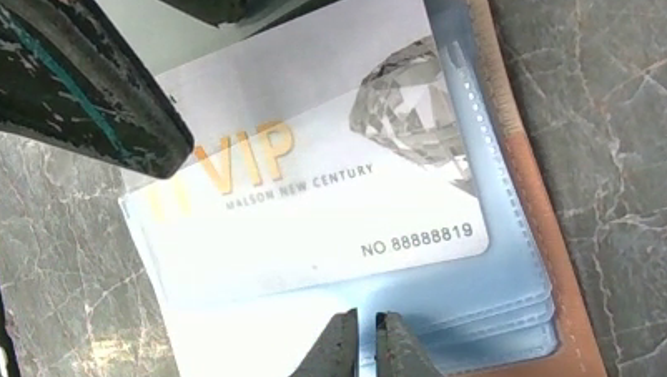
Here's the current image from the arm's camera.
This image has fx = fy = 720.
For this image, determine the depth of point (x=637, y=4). Point (x=637, y=4) sits about 127 millimetres away.
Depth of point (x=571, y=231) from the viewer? Its depth is about 136 millimetres.
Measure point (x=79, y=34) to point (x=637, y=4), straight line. Around 93 millimetres, point to point.
